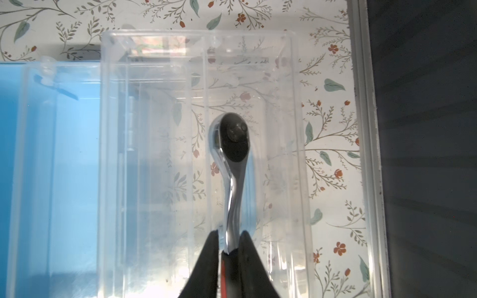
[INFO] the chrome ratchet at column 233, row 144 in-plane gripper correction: right by 4 millimeters and up by 40 millimeters
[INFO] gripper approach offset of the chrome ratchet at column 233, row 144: 33 millimeters
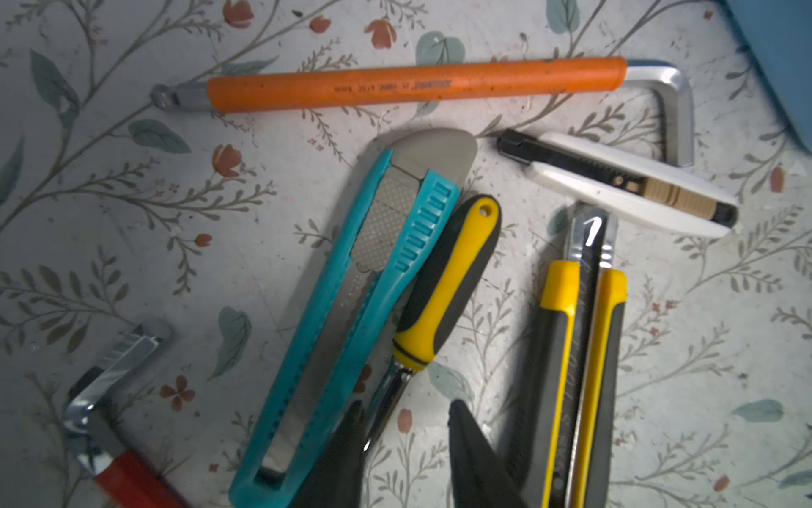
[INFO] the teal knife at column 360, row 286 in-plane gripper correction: left by 16 millimeters and up by 31 millimeters
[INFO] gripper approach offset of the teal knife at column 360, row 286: 28 millimeters
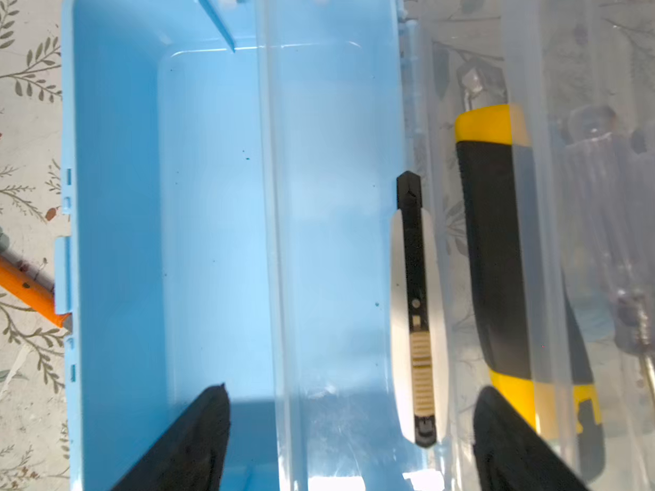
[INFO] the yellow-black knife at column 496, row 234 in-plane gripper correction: right by 58 millimeters and up by 14 millimeters
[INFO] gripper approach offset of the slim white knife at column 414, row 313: 48 millimeters
